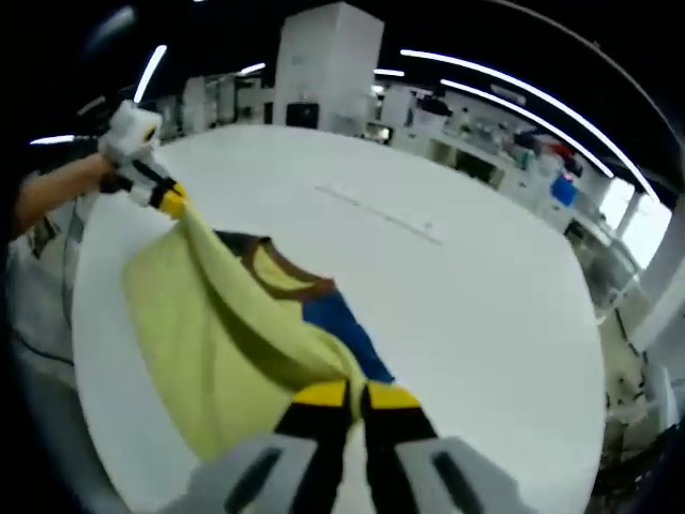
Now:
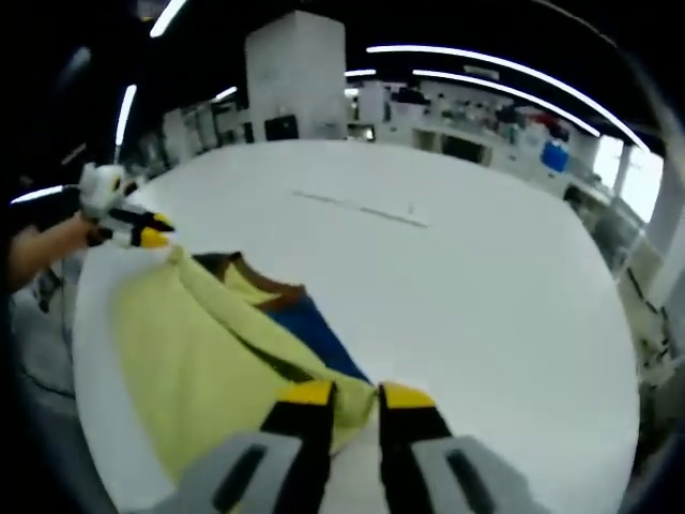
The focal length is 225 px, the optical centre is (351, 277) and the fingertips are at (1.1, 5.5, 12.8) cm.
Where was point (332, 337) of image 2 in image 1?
[359, 332]
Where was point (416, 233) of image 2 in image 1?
[429, 246]
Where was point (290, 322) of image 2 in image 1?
[317, 316]
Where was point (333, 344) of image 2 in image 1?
[359, 338]
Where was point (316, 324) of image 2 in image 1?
[344, 320]
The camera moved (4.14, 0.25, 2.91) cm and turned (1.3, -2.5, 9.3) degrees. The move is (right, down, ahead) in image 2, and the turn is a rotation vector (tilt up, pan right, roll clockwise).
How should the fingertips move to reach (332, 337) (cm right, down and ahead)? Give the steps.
Match in image 1: (359, 332)
Lens distortion: small
Corrected for the turn = (359, 332) rotated by (-1.3, 2.5, -9.3) degrees = (378, 335)
Shift in x = 378 − 332 = 46 px
Pixels from centre = 378 − 351 = 27 px
Depth = (focal length × move right − pixels from centre × move ahead) ÷ shift = (225 × 4.14 − 27 × 2.91) ÷ 46 = (931.5 − 78.57) ÷ 46 = 852.93 ÷ 46 = 18.5 cm
Right of the camera ≈ -1.6 cm
Down from the camera ≈ 5.1 cm
From the fingertips = (right, down, depth) − fingertips = (-1.6, 5.1, 18.5) − (1.1, 5.5, 12.8) = (-2.7, -0.4, 5.7) cm
Is that point where the fingertips would close? no
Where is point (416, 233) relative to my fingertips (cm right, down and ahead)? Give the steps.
Match in image 1: (429, 246)
Lens distortion: too large to triangulate
Estimated depth ≈ 31.4 cm
Right of the camera ≈ 9.5 cm
Down from the camera ≈ -6.3 cm
From the fingertips = (right, down, depth) − fingertips = (9.5, -6.3, 31.4) − (1.1, 5.5, 12.8) = (8.4, -11.8, 18.6) cm
Is that point where the fingertips would close? no
